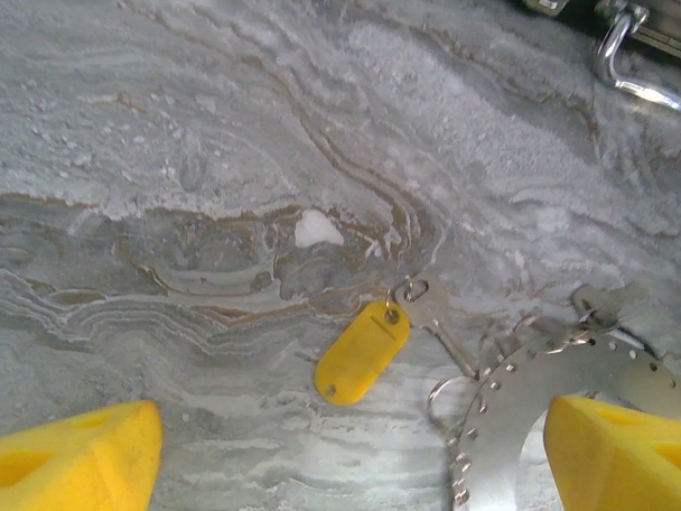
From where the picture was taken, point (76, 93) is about 18.1 cm away.
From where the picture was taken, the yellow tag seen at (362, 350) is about 17.7 cm away.
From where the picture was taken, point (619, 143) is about 27.5 cm away.
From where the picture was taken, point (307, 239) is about 18.9 cm away.
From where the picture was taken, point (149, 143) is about 18.3 cm away.
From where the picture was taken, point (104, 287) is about 15.9 cm away.
